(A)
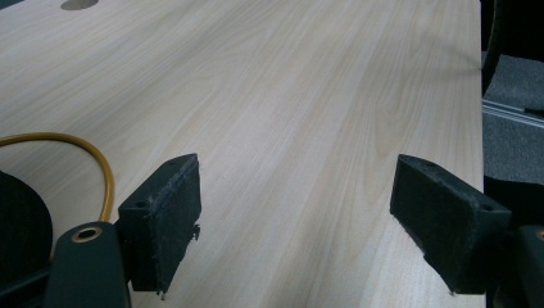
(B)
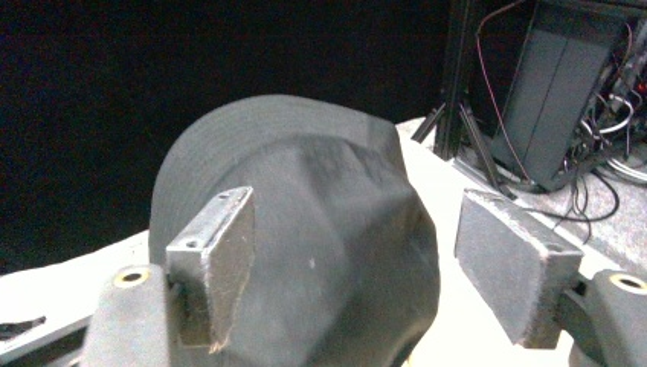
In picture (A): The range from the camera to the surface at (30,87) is 266mm.
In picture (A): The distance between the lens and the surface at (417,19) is 350mm.
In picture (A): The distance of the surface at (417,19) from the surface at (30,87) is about 439mm.
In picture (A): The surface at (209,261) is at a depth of 161mm.
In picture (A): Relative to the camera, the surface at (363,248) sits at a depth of 164mm.
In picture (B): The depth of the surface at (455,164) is 1541mm.
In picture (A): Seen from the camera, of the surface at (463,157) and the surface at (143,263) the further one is the surface at (463,157).
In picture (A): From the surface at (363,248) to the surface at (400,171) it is 86mm.
